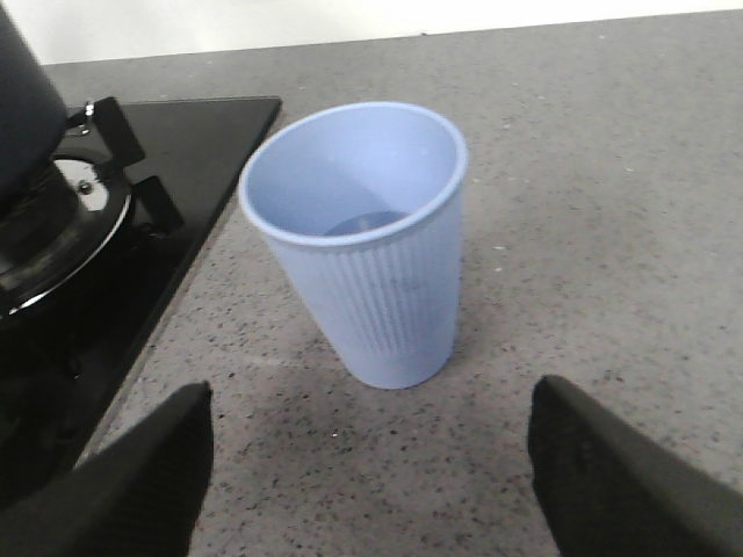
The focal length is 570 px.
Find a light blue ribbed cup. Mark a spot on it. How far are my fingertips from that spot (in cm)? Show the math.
Where the fingertips would meet: at (379, 420), depth ~ 11.7 cm
Light blue ribbed cup: at (352, 196), depth ~ 24.4 cm
Forward = object depth - fingertip depth = 24.4 - 11.7 = 12.7 cm
Right of the fingertips ~ -1.1 cm
Down from the fingertips ~ -6.2 cm
Distance = sqrt(forward**2 + right**2 + down**2) = sqrt(12.7**2 + (-1.1)**2 + (-6.2)**2) = 14.2 cm
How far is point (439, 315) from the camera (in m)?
0.223
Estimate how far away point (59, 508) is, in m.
0.071
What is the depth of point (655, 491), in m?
0.074
